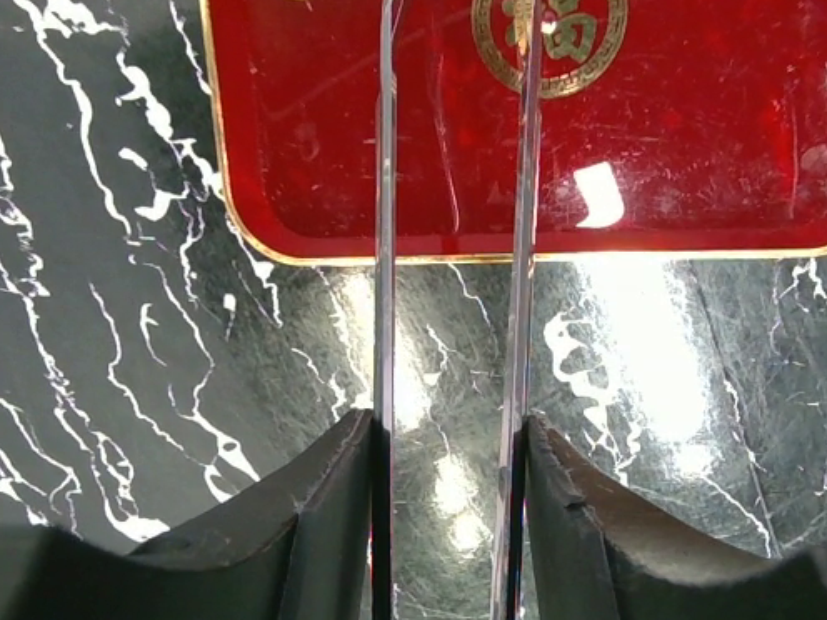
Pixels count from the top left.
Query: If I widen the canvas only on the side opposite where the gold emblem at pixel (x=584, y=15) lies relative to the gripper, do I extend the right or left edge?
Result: Left
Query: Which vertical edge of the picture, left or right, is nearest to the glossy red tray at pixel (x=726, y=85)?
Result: Right
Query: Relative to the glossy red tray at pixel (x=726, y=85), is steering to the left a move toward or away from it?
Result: Away from
